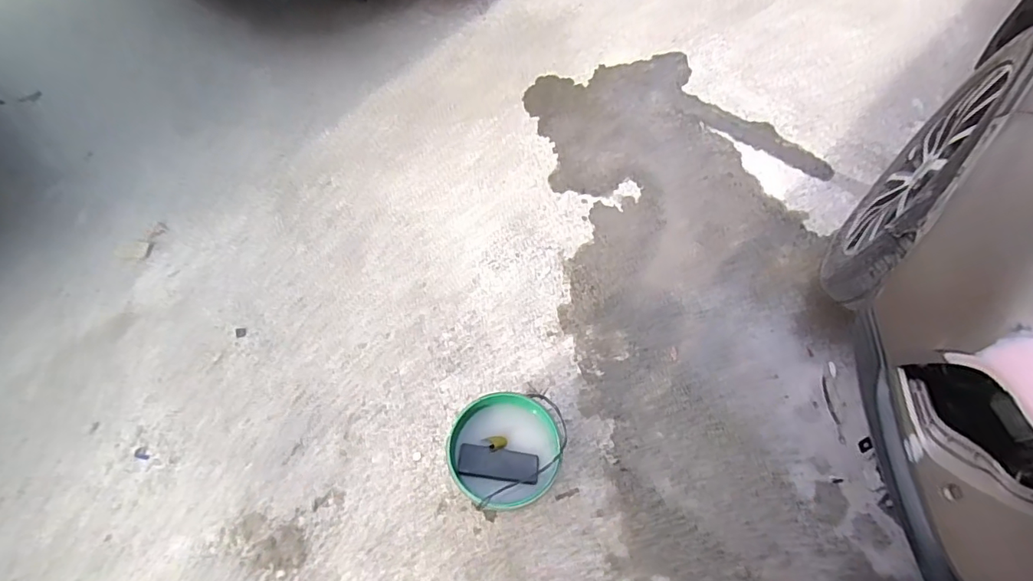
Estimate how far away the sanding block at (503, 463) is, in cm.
103.1
